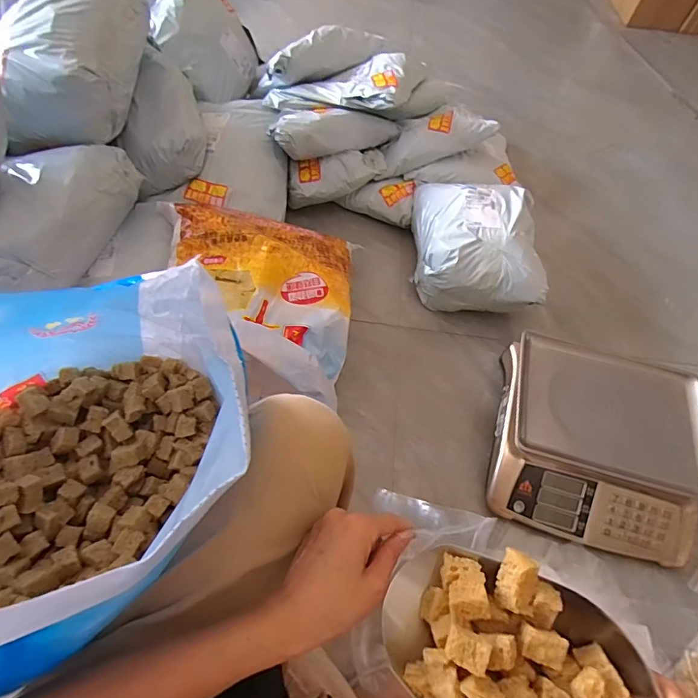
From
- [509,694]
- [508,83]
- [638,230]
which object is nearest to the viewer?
[509,694]

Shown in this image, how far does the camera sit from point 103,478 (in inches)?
17.85

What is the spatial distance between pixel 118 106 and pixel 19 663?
2.759 feet

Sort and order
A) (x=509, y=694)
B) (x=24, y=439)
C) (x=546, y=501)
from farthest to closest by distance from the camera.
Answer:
(x=546, y=501) → (x=24, y=439) → (x=509, y=694)

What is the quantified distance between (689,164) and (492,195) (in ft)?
2.469

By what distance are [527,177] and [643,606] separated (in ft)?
3.485

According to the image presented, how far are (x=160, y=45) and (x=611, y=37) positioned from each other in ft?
5.410

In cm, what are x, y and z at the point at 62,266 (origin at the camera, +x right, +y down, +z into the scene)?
(-44.6, -13.0, 67.8)

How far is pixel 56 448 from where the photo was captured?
43.7cm

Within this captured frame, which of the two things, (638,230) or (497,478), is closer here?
(497,478)

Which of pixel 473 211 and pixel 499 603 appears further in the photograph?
pixel 473 211

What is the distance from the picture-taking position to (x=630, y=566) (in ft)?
2.612

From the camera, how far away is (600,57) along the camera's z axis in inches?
69.29

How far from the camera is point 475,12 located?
207.7 centimetres

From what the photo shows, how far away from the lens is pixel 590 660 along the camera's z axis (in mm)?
311

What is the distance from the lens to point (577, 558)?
2.635 feet

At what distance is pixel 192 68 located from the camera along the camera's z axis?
101.2cm

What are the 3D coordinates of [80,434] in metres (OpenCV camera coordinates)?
(-0.277, 0.088, 0.454)

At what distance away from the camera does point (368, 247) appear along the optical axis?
1108mm

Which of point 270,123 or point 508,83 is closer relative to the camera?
point 270,123

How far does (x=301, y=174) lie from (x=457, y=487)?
0.754 metres

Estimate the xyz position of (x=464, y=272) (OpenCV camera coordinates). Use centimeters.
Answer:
(22.7, -15.3, 90.9)

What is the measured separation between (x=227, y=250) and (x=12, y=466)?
47.2 centimetres
